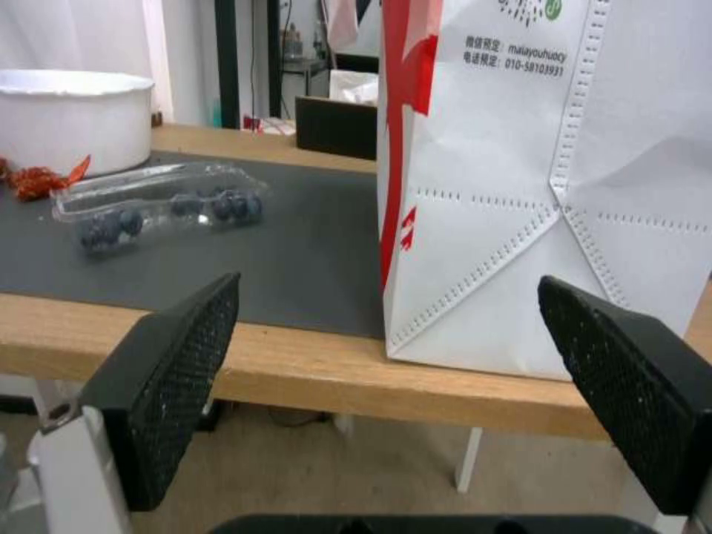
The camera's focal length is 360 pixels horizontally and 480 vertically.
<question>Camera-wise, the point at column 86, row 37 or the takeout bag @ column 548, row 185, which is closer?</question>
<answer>the takeout bag @ column 548, row 185</answer>
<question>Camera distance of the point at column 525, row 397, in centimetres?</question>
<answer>around 24.1cm</answer>
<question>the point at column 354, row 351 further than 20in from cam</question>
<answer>no</answer>
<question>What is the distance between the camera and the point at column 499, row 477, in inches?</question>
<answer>around 45.7in</answer>
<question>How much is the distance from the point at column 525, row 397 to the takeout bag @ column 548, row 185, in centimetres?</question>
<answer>around 10.9cm</answer>
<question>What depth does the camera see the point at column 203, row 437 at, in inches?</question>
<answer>around 46.1in</answer>
